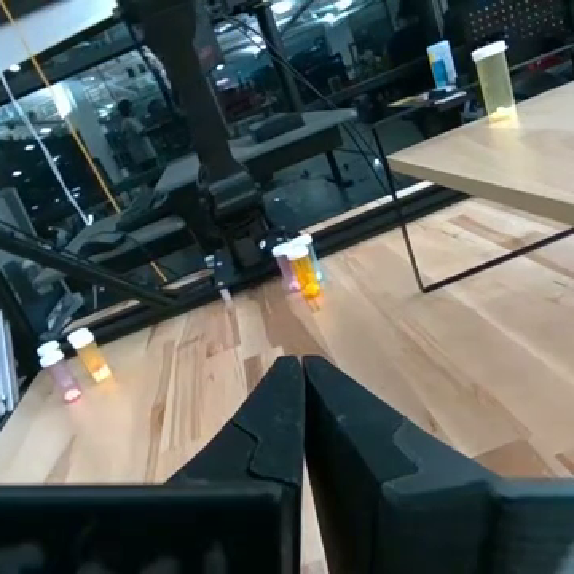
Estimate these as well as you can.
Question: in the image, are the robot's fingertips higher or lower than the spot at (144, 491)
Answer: Higher

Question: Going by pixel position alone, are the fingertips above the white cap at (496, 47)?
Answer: No

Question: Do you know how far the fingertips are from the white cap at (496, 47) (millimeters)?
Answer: Approx. 441 millimeters

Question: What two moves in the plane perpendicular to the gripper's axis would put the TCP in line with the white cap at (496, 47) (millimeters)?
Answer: Right: 191 millimeters and up: 93 millimeters

